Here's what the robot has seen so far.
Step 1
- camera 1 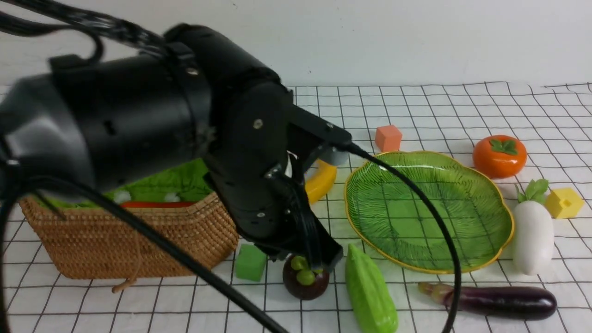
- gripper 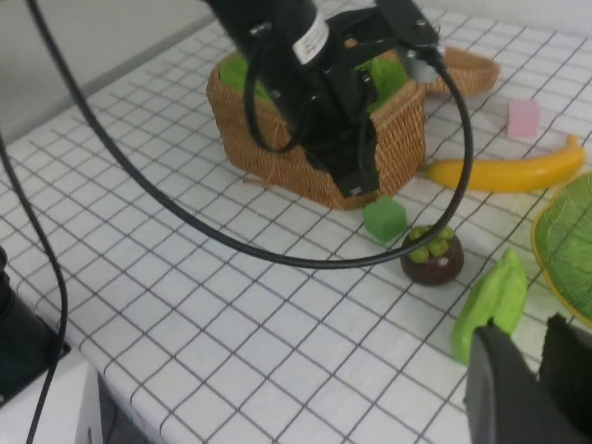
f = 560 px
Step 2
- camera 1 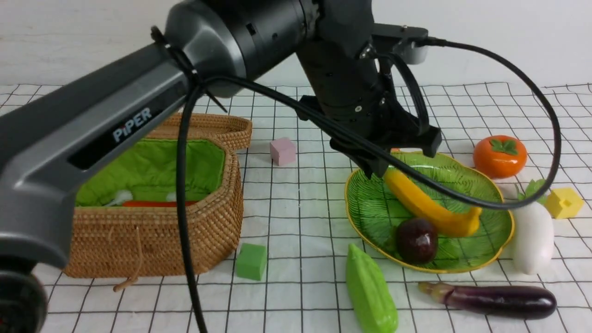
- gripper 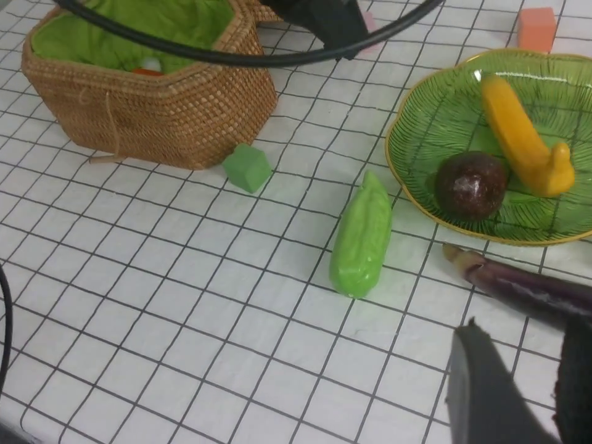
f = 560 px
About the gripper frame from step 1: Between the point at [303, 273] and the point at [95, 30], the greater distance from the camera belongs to the point at [95, 30].
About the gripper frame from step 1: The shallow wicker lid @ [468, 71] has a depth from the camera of 27.2 inches.
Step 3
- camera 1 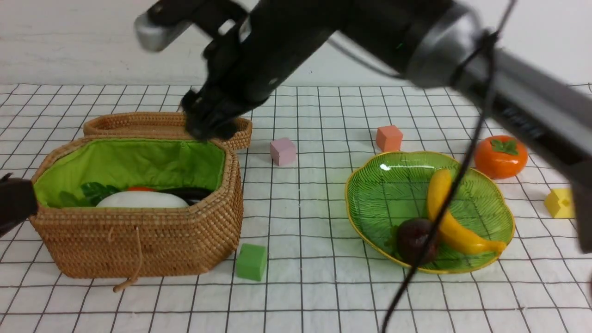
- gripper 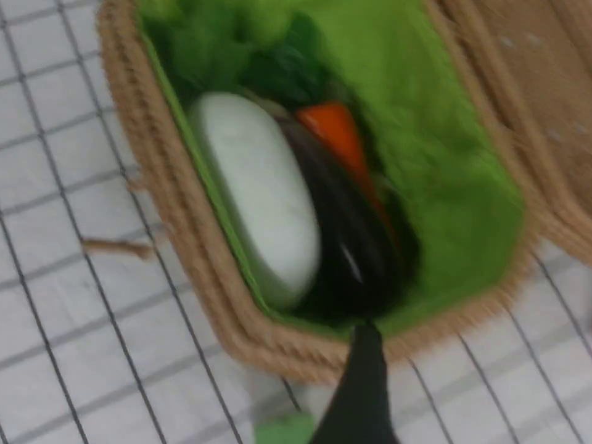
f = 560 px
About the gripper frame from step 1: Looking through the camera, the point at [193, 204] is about 28.9 inches away.
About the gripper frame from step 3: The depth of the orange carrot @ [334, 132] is 13.9 inches.
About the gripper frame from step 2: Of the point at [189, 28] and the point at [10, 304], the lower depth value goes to the point at [10, 304].
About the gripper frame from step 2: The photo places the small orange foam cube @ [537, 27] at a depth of 24.2 inches.
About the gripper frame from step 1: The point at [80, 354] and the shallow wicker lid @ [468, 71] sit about 21.9 inches from each other.
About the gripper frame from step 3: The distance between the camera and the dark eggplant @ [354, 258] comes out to 12.3 inches.
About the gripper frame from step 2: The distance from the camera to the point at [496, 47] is 26.3 inches.
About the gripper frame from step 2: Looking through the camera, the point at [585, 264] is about 18.9 inches away.
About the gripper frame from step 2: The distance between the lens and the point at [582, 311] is 16.7 inches.
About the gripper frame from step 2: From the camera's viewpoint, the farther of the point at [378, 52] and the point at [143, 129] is the point at [378, 52].
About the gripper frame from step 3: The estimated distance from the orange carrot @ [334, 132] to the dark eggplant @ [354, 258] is 3.5 inches.
